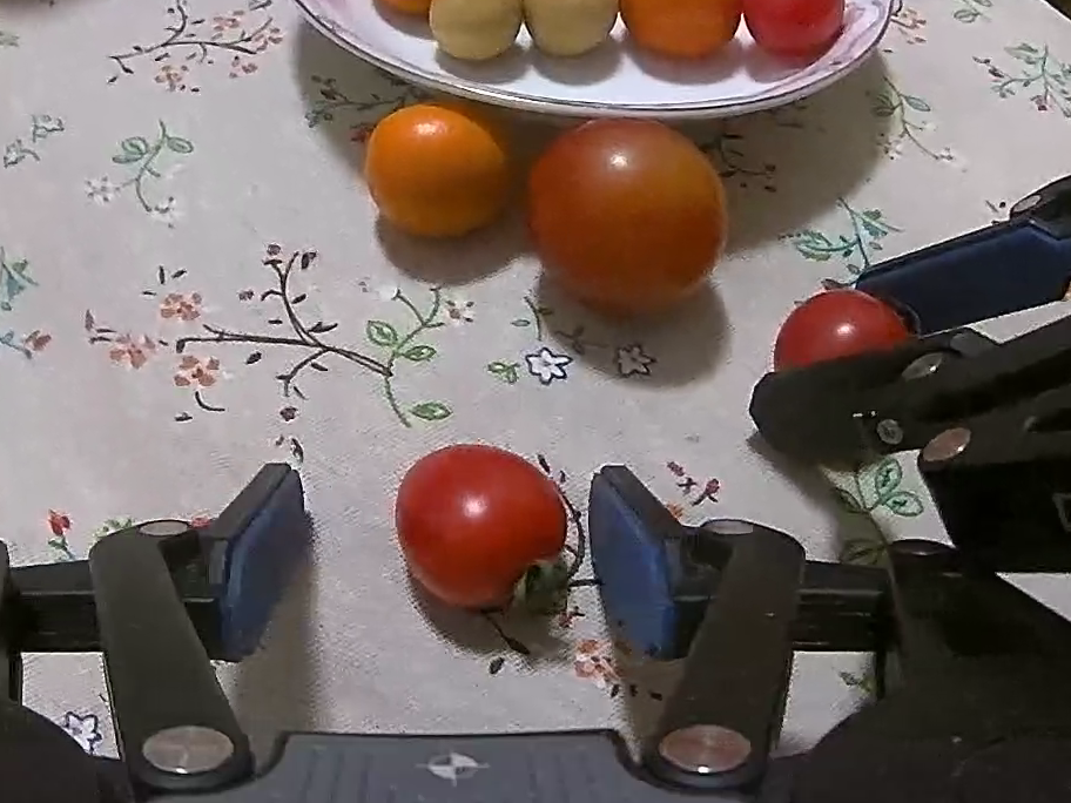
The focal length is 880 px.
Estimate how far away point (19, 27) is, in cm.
26.7
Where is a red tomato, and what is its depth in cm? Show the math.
Pixel: (477, 513)
Edges: (413, 575), (535, 465)
Size in pixels = √((535 − 413)² + (575 − 465)²) = 164 px
True size ≈ 2.8 cm
Distance = focal length × true size ÷ size in pixels = 880 × 2.8 ÷ 164 = 15.0 cm
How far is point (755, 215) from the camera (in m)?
0.21
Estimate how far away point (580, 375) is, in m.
0.19
